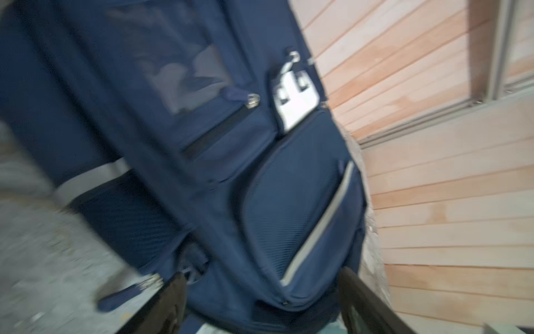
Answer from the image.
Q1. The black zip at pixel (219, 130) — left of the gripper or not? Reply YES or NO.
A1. YES

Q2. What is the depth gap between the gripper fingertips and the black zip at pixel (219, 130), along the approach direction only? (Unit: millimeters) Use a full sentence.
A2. The approach-axis offset between the TCP and the black zip at pixel (219, 130) is 106 mm.

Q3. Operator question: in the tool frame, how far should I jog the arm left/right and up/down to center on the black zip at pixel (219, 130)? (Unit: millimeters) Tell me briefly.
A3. Go 36 mm left and 43 mm up.

